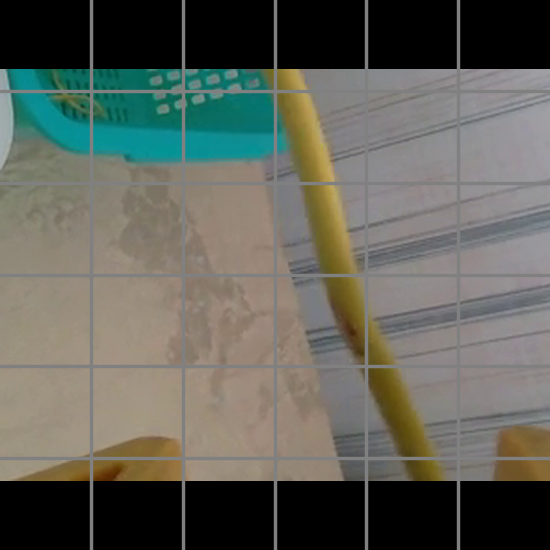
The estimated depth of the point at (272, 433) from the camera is 0.610 m.
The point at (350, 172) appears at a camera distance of 0.732 m.
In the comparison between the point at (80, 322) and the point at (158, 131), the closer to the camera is the point at (158, 131).
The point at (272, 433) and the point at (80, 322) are 0.230 m apart.
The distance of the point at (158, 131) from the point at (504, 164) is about 0.424 m.
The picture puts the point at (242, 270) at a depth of 0.620 m.
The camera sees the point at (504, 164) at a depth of 0.670 m.
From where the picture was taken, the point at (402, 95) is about 0.697 m away.
